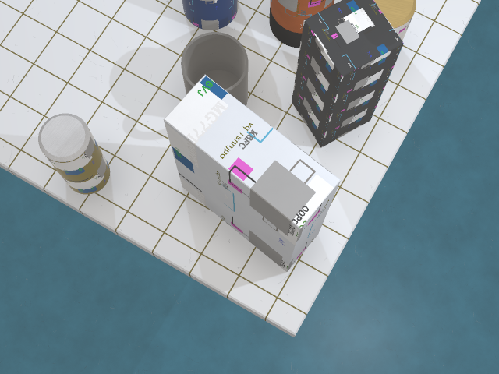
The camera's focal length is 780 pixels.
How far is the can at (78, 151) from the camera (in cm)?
81.2
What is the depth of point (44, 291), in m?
1.620
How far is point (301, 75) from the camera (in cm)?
85.8
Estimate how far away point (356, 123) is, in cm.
92.5
